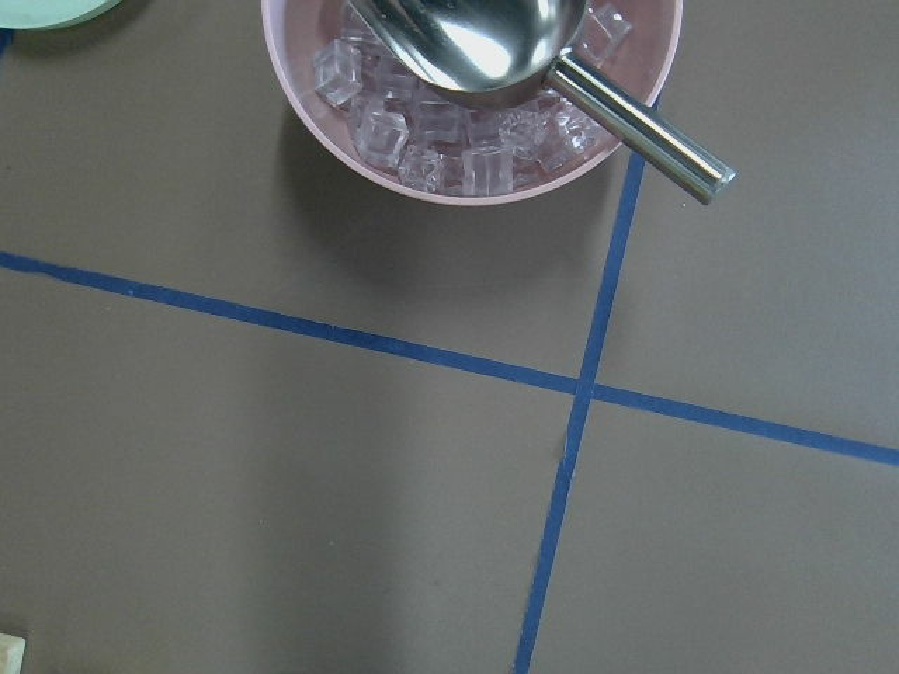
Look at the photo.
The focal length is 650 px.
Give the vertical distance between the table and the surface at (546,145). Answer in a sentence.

It's 6.3 cm up.

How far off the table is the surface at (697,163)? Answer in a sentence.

Its height is 12.3 cm.

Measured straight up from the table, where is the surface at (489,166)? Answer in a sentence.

Its height is 6.3 cm.

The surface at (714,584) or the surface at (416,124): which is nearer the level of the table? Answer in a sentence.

It's the surface at (714,584).

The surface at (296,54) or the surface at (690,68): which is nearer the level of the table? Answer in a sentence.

It's the surface at (690,68).

